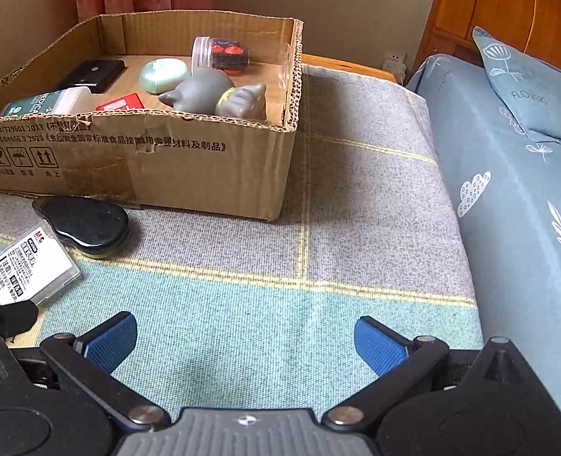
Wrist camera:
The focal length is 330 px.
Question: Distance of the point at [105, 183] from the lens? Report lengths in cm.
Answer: 20.5

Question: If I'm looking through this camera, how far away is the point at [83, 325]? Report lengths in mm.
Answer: 167

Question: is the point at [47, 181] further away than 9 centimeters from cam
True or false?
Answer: true

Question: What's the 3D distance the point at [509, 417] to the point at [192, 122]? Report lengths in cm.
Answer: 17.7

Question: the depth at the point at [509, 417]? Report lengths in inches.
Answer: 1.8

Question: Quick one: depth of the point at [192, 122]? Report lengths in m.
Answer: 0.168

